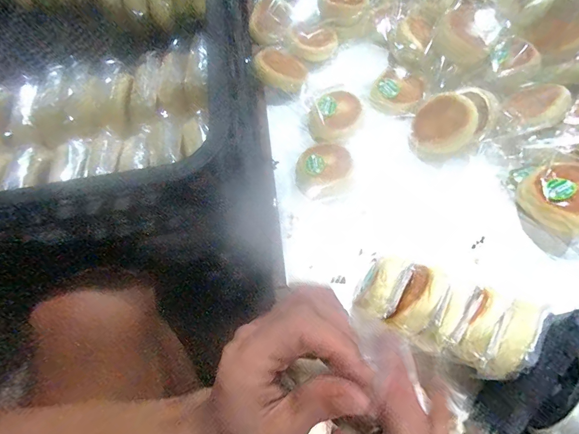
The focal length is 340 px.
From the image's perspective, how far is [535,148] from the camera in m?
0.468

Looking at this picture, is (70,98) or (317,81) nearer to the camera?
(70,98)

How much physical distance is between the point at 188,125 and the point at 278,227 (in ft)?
0.623

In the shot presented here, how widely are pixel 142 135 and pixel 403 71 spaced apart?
40.7 centimetres

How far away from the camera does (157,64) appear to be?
0.358 metres

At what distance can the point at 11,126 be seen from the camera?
33.4cm

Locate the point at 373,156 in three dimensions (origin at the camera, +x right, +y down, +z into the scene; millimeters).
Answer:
(125, -90, 510)

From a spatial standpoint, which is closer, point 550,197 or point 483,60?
point 550,197

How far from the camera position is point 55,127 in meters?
0.346

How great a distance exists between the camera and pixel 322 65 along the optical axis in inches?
23.57

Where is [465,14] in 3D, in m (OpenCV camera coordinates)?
(0.271, -0.312, 0.526)

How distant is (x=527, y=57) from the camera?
20.21 inches

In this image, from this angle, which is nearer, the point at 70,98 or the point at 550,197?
the point at 70,98

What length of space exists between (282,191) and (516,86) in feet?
1.239

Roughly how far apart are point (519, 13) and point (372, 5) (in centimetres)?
23.2

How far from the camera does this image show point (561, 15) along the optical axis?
1.667ft

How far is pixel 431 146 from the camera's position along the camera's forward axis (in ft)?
1.624

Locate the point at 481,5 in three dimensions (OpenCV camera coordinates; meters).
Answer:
(0.295, -0.327, 0.526)

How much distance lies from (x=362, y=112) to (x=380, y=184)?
121 mm

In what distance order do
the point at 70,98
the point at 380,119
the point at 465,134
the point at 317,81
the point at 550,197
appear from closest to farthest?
the point at 70,98, the point at 550,197, the point at 465,134, the point at 380,119, the point at 317,81

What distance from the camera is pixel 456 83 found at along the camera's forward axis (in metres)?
0.521

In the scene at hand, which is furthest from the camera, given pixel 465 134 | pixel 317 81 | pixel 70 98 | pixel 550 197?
pixel 317 81

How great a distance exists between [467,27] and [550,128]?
0.199 m
